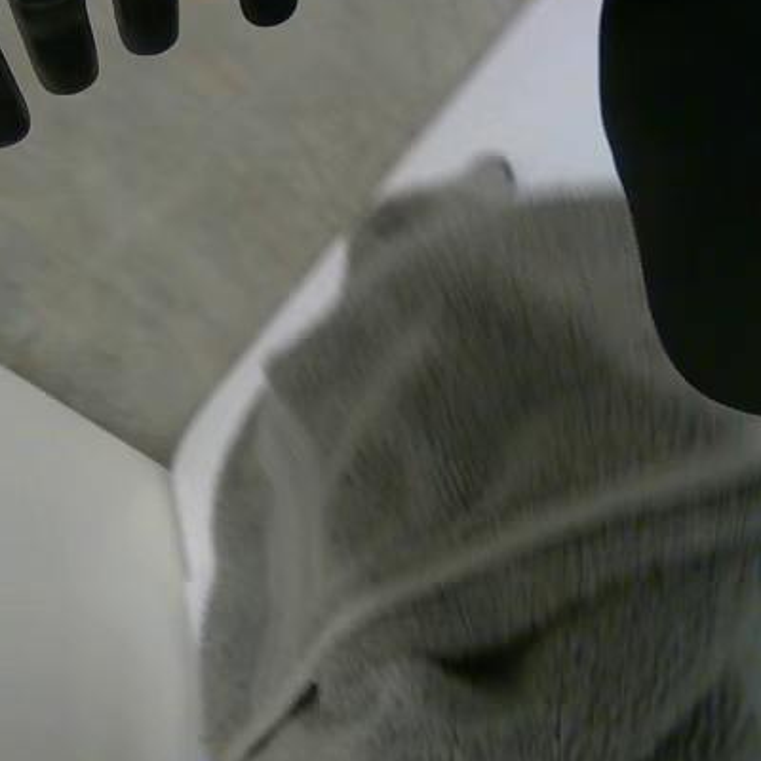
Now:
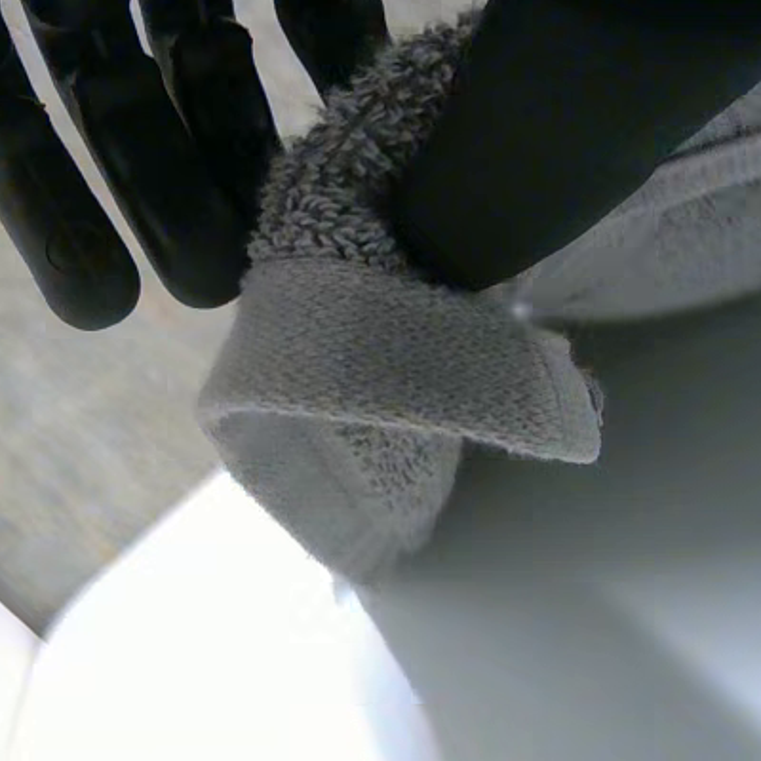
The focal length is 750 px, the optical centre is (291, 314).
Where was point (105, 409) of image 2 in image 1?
[189, 213]
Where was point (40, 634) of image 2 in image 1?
[167, 465]
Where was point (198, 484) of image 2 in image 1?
[302, 280]
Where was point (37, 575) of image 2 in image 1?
[146, 407]
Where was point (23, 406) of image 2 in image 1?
[98, 222]
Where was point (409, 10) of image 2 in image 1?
out of view
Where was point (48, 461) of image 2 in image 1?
[136, 281]
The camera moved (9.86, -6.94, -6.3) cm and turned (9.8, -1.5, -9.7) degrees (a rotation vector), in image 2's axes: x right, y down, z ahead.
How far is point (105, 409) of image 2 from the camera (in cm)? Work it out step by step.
Same point in image 1: (189, 213)
Lens distortion: small
Without the rotation = (189, 213) rotated by (-9.8, 1.5, 9.7) degrees = (217, 328)
Disparity in x = 217 - 105 = 112 px
Pixels from centre = 217 - 291 = -74 px
Depth = (focal length * move right - pixels from centre * move ahead) / disparity = (750 * 9.86 - (-74) * (-6.3)) / 112 = (7395 - 466.2) / 112 = 6928.8 / 112 = 61.9 cm
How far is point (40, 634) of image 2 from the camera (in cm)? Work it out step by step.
Same point in image 1: (167, 465)
Lens distortion: small
Without the rotation = (167, 465) rotated by (-9.8, 1.5, 9.7) degrees = (146, 580)
Disparity in x = 146 - 40 = 106 px
Pixels from centre = 146 - 291 = -145 px
Depth = (focal length * move right - pixels from centre * move ahead) / disparity = (750 * 9.86 - (-145) * (-6.3)) / 106 = (7395 - 913.5) / 106 = 6481.5 / 106 = 61.1 cm
